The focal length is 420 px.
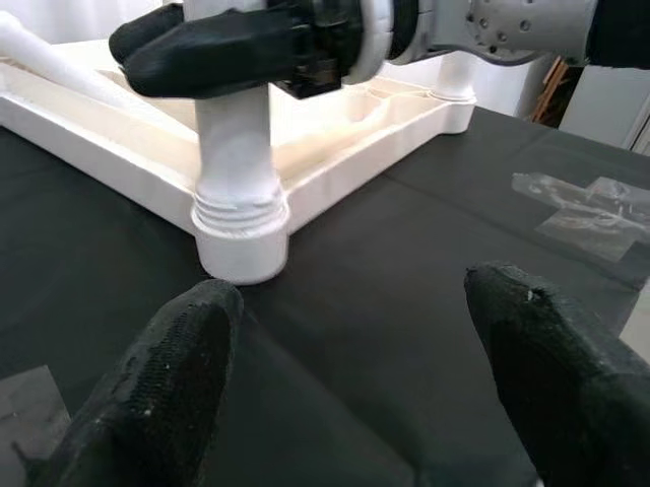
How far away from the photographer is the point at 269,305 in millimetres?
246

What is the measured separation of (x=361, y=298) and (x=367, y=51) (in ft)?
0.470

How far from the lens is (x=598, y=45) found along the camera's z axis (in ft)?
0.588

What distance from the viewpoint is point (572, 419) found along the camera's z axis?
0.062m

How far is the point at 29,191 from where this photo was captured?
0.309 metres

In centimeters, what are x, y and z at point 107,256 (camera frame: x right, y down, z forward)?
(-14.3, 0.8, 26.6)

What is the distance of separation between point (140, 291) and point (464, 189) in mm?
296

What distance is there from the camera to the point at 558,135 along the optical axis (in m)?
0.540

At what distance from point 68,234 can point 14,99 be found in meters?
0.175

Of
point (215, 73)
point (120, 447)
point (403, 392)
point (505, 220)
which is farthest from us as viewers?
point (505, 220)

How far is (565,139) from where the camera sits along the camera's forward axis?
53.3 cm

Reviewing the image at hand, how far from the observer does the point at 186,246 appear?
28.1cm

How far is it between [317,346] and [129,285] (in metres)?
0.121

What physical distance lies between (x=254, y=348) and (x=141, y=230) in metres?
0.130

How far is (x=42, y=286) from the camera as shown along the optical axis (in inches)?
9.49

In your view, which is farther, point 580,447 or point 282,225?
point 282,225

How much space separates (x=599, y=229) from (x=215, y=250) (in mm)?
328

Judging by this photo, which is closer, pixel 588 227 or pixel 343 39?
pixel 343 39

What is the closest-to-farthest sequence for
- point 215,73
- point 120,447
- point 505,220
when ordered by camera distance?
point 120,447 → point 215,73 → point 505,220

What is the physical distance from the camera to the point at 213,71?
15.7 centimetres

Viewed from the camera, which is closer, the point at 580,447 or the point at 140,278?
the point at 580,447

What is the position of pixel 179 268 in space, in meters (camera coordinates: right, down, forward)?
(-0.095, 0.016, 0.265)

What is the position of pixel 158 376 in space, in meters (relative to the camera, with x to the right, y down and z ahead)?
(-0.026, 0.021, 0.063)
